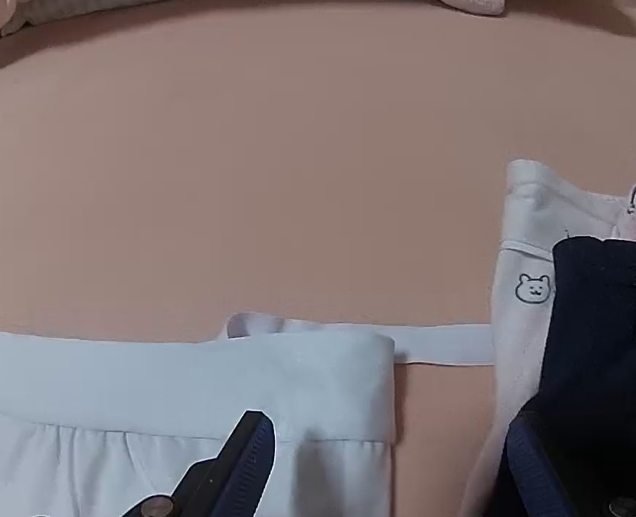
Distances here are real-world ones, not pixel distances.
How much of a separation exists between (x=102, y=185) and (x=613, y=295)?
0.263 metres

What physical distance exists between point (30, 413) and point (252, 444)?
0.472 feet

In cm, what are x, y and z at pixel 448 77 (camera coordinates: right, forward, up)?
(7.3, 23.9, 10.8)

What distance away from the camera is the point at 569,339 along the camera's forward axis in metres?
0.099

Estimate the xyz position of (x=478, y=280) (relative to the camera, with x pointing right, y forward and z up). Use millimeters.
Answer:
(63, 168, -8)

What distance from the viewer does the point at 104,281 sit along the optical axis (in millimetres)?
208

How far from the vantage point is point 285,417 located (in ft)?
0.476

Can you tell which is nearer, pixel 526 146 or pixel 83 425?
pixel 83 425

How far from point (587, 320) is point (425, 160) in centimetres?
12.7

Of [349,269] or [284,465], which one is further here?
[349,269]

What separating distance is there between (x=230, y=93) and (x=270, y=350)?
7.06 inches

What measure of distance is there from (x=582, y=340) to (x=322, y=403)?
85 mm

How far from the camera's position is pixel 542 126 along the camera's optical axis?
0.682 feet

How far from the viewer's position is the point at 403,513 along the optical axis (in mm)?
129

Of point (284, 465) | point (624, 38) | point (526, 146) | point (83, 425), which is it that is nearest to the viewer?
point (284, 465)

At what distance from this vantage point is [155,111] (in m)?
0.277

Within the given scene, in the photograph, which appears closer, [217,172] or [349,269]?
[349,269]

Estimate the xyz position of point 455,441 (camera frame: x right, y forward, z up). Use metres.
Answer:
(0.046, 0.138, -0.063)

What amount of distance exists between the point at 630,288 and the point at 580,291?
1.4 cm

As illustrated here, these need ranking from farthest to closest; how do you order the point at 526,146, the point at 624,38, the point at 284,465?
the point at 624,38
the point at 526,146
the point at 284,465

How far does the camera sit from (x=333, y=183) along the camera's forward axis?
20.9 cm

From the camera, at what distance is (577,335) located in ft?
0.322

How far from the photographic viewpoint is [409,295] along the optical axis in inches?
6.74
